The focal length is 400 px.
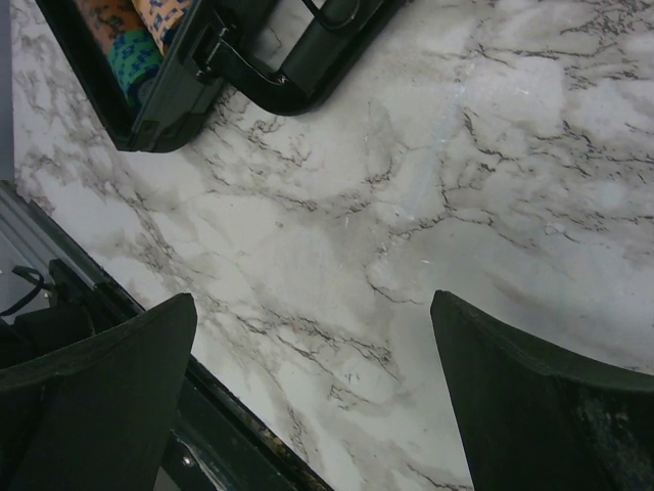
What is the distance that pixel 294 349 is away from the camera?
26.6cm

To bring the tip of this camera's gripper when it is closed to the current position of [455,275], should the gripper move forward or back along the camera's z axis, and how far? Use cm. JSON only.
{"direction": "forward", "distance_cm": 4.4}

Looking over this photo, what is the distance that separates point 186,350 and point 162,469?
0.34 meters

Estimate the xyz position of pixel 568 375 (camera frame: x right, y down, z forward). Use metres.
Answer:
(0.042, 0.022, 0.069)

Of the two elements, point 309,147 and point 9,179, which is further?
point 9,179

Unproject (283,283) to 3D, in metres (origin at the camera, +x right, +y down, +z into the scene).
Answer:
(-0.030, 0.023, 0.261)

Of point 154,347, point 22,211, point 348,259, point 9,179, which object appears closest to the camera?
point 154,347

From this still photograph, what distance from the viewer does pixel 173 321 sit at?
0.12 m

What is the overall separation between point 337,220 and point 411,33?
100mm

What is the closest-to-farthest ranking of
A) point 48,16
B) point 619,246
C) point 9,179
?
point 619,246
point 48,16
point 9,179

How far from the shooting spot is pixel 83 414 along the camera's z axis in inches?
3.11

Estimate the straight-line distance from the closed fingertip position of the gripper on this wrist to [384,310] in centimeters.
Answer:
8.1

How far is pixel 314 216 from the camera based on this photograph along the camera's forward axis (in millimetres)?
237

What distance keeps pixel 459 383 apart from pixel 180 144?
0.780 feet

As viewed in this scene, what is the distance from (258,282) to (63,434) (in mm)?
203

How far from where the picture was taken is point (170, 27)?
21.3 cm

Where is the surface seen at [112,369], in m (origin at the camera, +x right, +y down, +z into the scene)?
(-0.049, 0.028, 0.090)

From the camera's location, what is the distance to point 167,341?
4.67 inches

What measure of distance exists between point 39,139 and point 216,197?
30.8cm

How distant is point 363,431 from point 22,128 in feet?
1.68

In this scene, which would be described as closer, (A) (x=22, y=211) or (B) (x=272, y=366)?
(B) (x=272, y=366)

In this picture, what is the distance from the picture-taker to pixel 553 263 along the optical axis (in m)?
0.17

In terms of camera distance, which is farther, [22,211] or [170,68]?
[22,211]

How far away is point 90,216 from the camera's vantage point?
406mm

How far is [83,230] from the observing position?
0.42 metres

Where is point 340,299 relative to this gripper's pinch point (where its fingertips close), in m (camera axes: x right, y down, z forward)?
(0.013, 0.011, 0.087)

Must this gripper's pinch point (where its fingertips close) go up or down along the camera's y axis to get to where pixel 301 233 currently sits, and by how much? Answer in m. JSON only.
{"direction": "up", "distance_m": 0.028}
